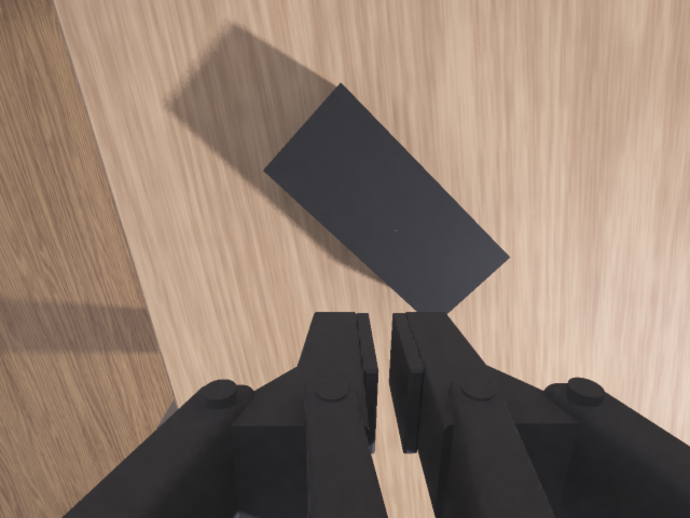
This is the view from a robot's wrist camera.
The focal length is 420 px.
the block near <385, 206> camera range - 14.0 cm
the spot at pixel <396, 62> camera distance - 14.7 cm
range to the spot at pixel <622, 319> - 17.9 cm
